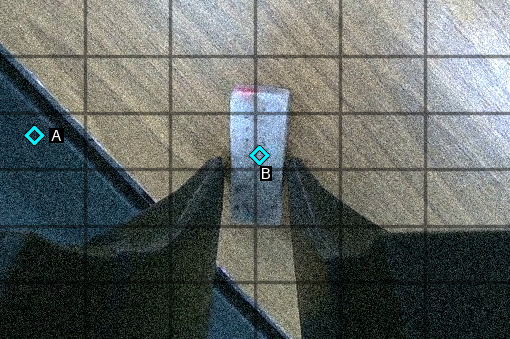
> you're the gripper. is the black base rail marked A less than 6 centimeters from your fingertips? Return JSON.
{"result": false}
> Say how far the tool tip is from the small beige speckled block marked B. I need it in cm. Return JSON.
{"result_cm": 1.2}
